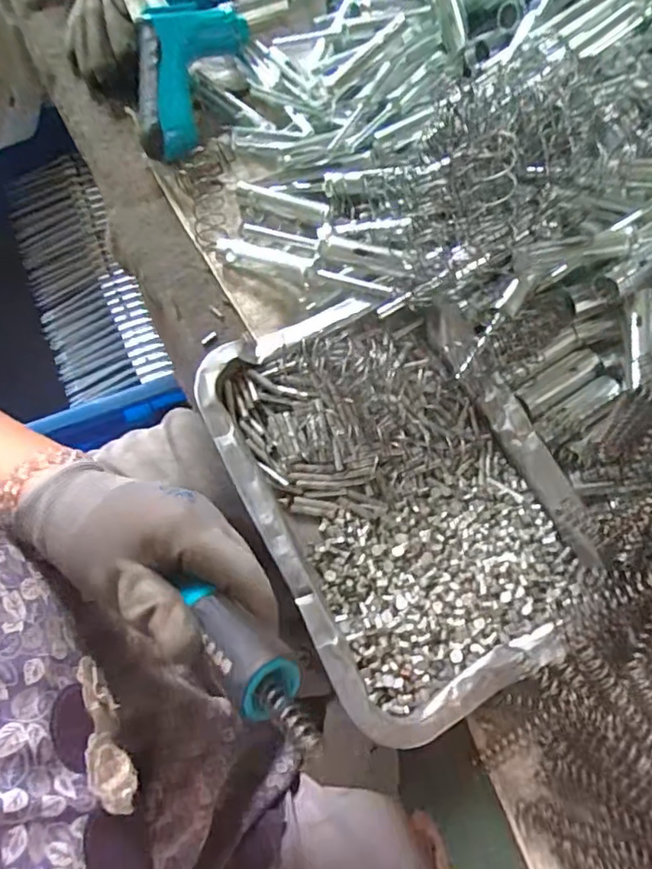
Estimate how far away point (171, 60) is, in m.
0.425
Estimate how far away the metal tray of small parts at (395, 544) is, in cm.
36.2
